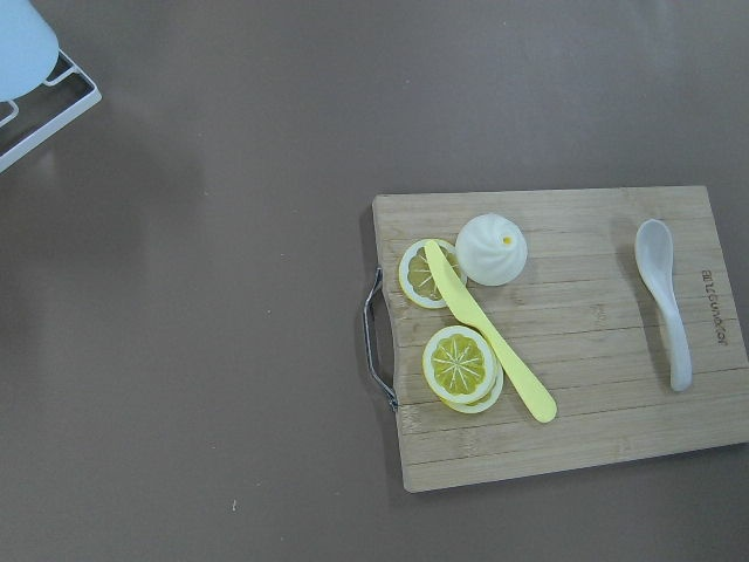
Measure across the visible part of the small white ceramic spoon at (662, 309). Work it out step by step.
Physical size ≈ 15.2 cm
Edges: (649, 219), (675, 390)
Apparent size = √((675 - 649)² + (390 - 219)²) = 173 px
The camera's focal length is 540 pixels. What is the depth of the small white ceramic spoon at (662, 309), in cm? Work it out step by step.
Distance = focal length · physical size / apparent size = 540 · 15.2 / 173 = 47.4 cm
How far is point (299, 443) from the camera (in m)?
0.416
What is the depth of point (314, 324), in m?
0.439
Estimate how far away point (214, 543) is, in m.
0.389
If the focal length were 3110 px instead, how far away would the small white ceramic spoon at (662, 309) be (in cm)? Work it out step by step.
Distance = focal length · physical size / apparent size = 3110 · 15.2 / 173 = 273.2 cm
